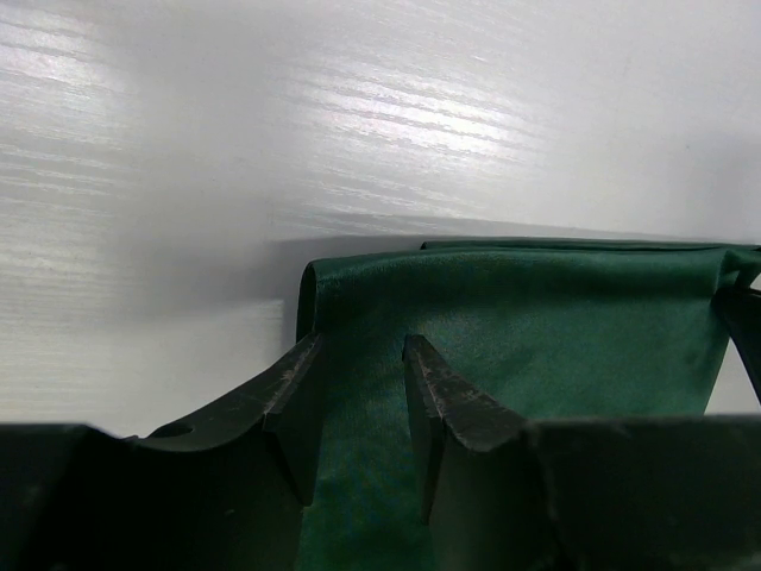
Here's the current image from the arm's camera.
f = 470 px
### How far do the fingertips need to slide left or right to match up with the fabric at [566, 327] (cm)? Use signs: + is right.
9.4

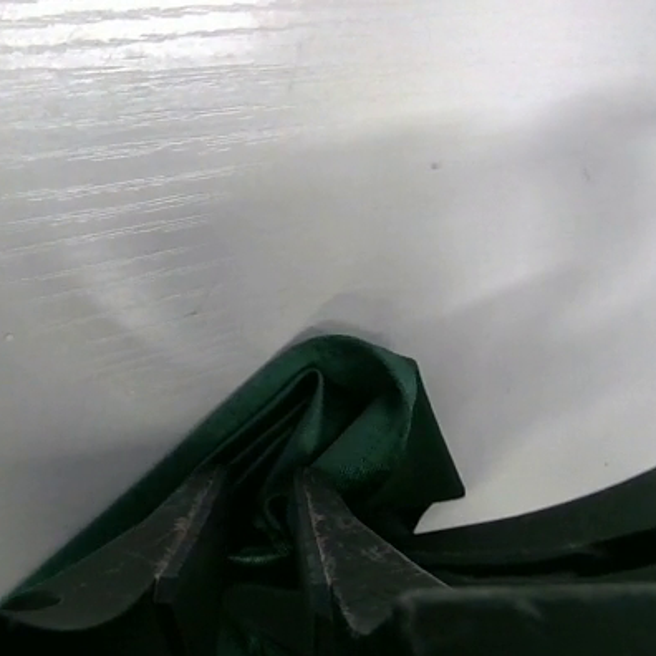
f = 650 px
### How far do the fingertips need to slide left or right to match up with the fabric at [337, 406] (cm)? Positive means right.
1.8

